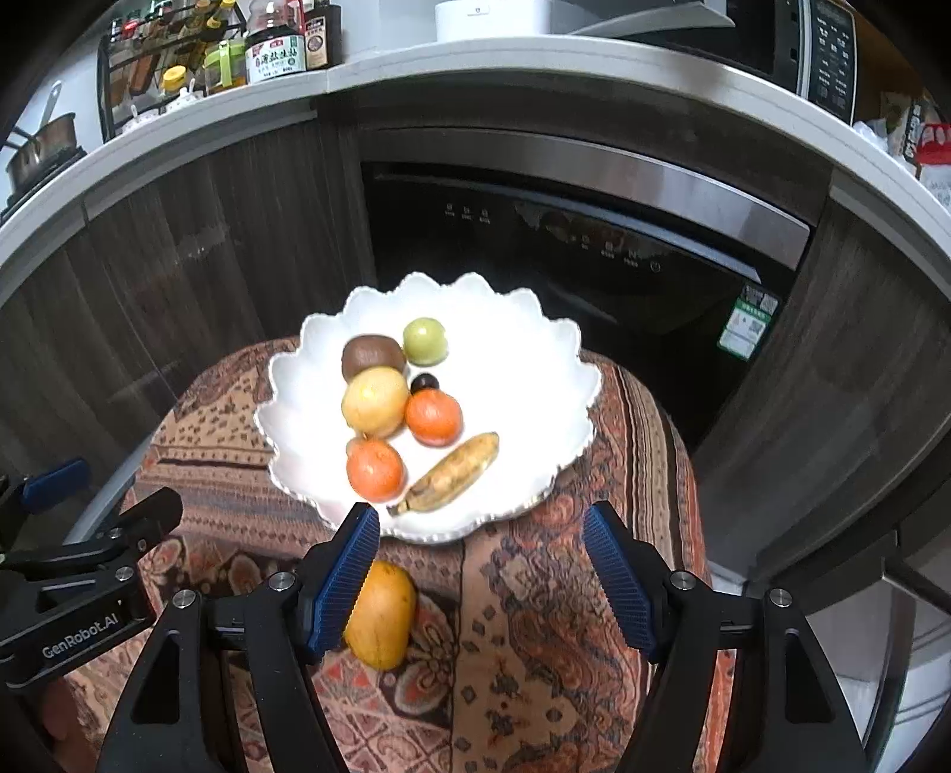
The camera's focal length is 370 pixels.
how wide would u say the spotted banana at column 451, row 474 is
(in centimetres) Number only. 2.9
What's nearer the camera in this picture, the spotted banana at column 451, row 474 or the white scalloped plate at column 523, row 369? spotted banana
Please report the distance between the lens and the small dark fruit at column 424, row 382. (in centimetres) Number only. 32.8
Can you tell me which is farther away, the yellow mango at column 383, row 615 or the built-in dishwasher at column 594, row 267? built-in dishwasher
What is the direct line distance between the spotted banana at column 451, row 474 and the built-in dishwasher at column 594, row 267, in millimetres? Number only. 288
